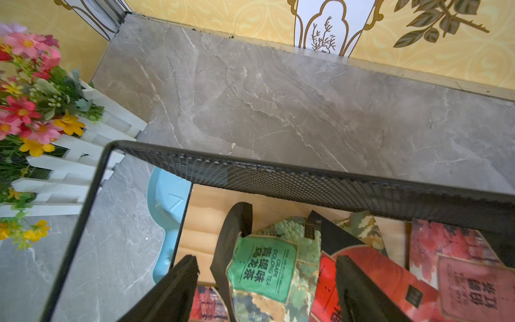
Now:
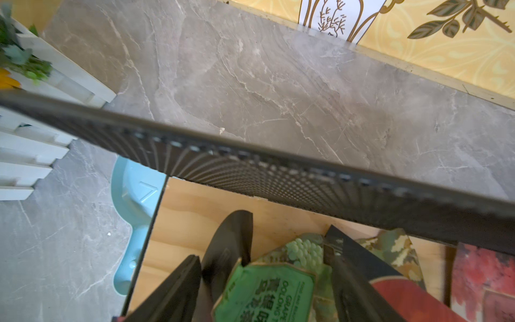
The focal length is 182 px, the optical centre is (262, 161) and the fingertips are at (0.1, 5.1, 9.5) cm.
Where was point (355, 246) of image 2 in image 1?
[331, 225]
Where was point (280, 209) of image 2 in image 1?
[274, 202]
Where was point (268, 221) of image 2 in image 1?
[265, 211]
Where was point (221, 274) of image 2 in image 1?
[230, 245]
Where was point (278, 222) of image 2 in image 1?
[272, 211]
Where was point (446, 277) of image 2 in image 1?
[406, 246]
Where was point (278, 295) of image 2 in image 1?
[271, 259]
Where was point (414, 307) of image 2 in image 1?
[372, 265]
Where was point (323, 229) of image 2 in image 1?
[306, 214]
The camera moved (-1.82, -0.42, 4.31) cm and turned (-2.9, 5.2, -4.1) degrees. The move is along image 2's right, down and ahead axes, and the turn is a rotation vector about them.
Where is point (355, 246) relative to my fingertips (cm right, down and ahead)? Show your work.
In image 1: (331, 225)
Lens distortion: small
Corrected for the turn = (331, 225) rotated by (2.9, -5.2, 4.1) degrees = (308, 217)
Parallax in x = 308 - 355 = -47 px
Pixels from centre = 308 - 262 = 46 px
Depth = (focal length * move right - pixels from centre * move ahead) / parallax = (182 * (-1.82) - 46 * 4.31) / (-47) = (-331.24 - 198.26) / (-47) = -529.5 / (-47) = 11.3 cm
Right of the camera ~ 5.8 cm
Down from the camera ~ 4.9 cm
Offset = (right, down, depth) - fingertips = (5.8, 4.9, 11.3) - (0.1, 5.1, 9.5) = (5.7, -0.2, 1.8) cm
Between the fingers? no
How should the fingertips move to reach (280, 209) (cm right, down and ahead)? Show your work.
In image 1: (274, 202)
Lens distortion: small
Corrected for the turn = (274, 202) rotated by (2.9, -5.2, 4.1) degrees = (255, 193)
Parallax in x = 255 - 280 = -25 px
Pixels from centre = 255 - 262 = -7 px
Depth = (focal length * move right - pixels from centre * move ahead) / parallax = (182 * (-1.82) - (-7) * 4.31) / (-25) = (-331.24 - (-30.17)) / (-25) = -301.07 / (-25) = 12.0 cm
Right of the camera ~ 1.1 cm
Down from the camera ~ 3.0 cm
Offset = (right, down, depth) - fingertips = (1.1, 3.0, 12.0) - (0.1, 5.1, 9.5) = (1.0, -2.1, 2.5) cm
Between the fingers? no
